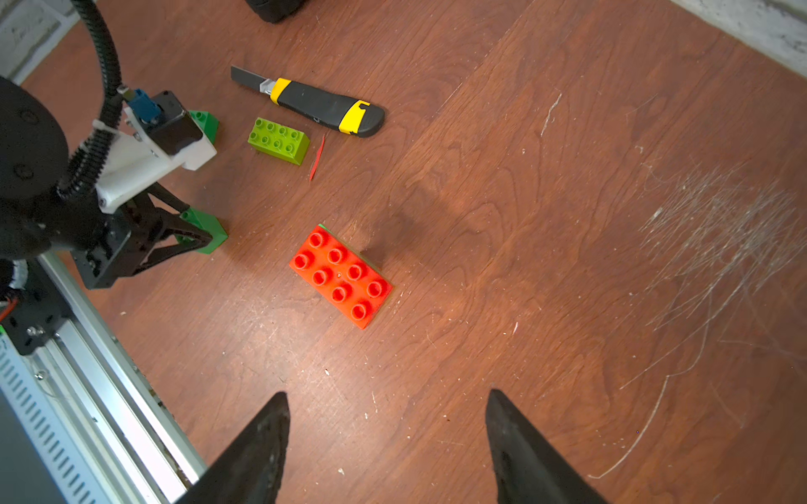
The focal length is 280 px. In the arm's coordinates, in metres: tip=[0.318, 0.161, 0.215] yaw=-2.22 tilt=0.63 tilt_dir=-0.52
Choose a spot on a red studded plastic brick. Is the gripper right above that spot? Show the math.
Red studded plastic brick: at (326, 263)
Going straight down, the gripper lands at: (409, 331)
Offset right in the image ≈ -0.048 m
Offset up in the image ≈ 0.054 m
Image right, in the arm's axes = (cos(yaw), sin(yaw)) = (cos(-2.22), sin(-2.22)) = (-0.605, -0.797)
Image up, in the arm's axes = (-sin(yaw), cos(yaw)) = (0.797, -0.605)
Move = offset right * image right + offset up * image up = -0.048 * (-0.605, -0.797) + 0.054 * (0.797, -0.605) = (0.072, 0.006) m
Target = tip + move = (0.318, 0.161) + (0.072, 0.006) = (0.390, 0.167) m
Length of the move = sqrt(0.072^2 + 0.006^2) = 0.072 m
Lined up (within 0.02 m)? 0.072 >= 0.02, so no
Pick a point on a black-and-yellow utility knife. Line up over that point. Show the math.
Black-and-yellow utility knife: at (340, 112)
Going straight down, the gripper lands at: (409, 331)
Offset right in the image ≈ -0.076 m
Offset up in the image ≈ 0.226 m
Image right, in the arm's axes = (cos(yaw), sin(yaw)) = (cos(-2.22), sin(-2.22)) = (-0.605, -0.797)
Image up, in the arm's axes = (-sin(yaw), cos(yaw)) = (0.797, -0.605)
Move = offset right * image right + offset up * image up = -0.076 * (-0.605, -0.797) + 0.226 * (0.797, -0.605) = (0.226, -0.076) m
Target = tip + move = (0.318, 0.161) + (0.226, -0.076) = (0.544, 0.085) m
Length of the move = sqrt(0.226^2 + (-0.076)^2) = 0.238 m
Lined up before moving (within 0.02 m)? 0.238 >= 0.02, so no
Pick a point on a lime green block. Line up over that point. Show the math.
Lime green block: at (278, 140)
Going straight down, the gripper lands at: (409, 331)
Offset right in the image ≈ -0.145 m
Offset up in the image ≈ 0.195 m
Image right, in the arm's axes = (cos(yaw), sin(yaw)) = (cos(-2.22), sin(-2.22)) = (-0.605, -0.797)
Image up, in the arm's axes = (-sin(yaw), cos(yaw)) = (0.797, -0.605)
Move = offset right * image right + offset up * image up = -0.145 * (-0.605, -0.797) + 0.195 * (0.797, -0.605) = (0.243, -0.002) m
Target = tip + move = (0.318, 0.161) + (0.243, -0.002) = (0.561, 0.159) m
Length of the move = sqrt(0.243^2 + (-0.002)^2) = 0.243 m
Lined up before moving (within 0.02 m)? 0.243 >= 0.02, so no
